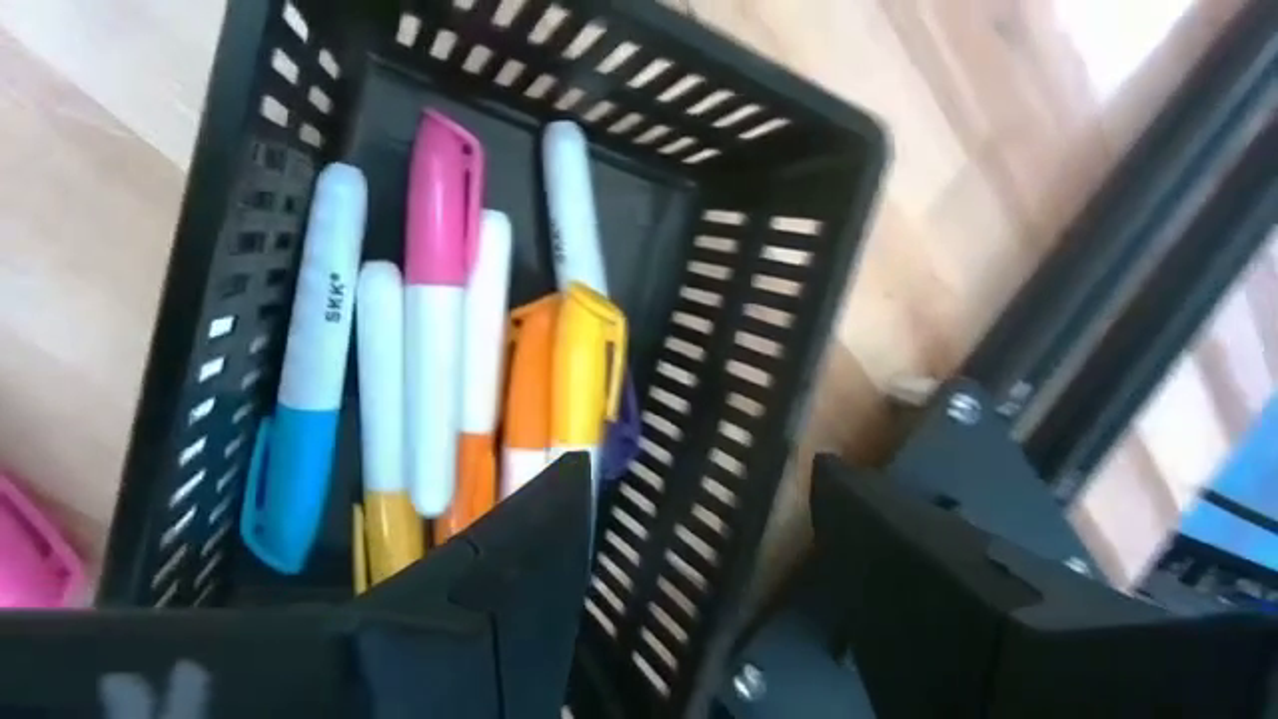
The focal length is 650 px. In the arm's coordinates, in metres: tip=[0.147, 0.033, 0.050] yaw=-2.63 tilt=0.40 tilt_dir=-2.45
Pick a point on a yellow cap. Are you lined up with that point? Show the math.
Yellow cap: at (588, 366)
Going straight down, the gripper lands at: (605, 383)
Error right in the picture ≈ -0.004 m
Error up in the picture ≈ 0.005 m
Picture right, in the arm's axes = (cos(yaw), sin(yaw)) = (cos(-2.63), sin(-2.63)) = (-0.872, -0.490)
Picture up, in the arm's axes = (-sin(yaw), cos(yaw)) = (0.490, -0.872)
Move = error right · picture right + error up · picture up = -0.004 · (-0.872, -0.490) + 0.005 · (0.490, -0.872) = (0.006, -0.002) m
New position = tip + move = (0.147, 0.033) + (0.006, -0.002) = (0.153, 0.031) m
Length of the move = √(0.006² + (-0.002)²) = 0.006 m
Lined up (within 0.02 m)? 0.006 < 0.02, so yes
